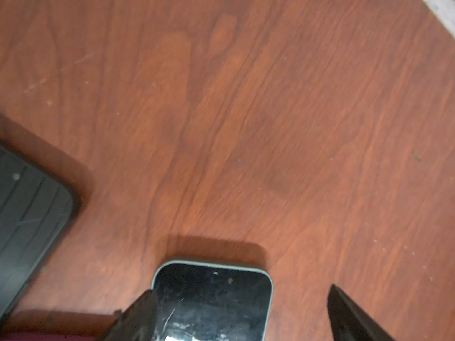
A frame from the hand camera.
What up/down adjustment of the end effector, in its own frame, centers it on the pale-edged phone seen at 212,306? down by 3.2 centimetres
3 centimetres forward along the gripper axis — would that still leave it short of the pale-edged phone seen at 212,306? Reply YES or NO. NO
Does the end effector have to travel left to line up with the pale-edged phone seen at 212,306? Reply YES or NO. YES
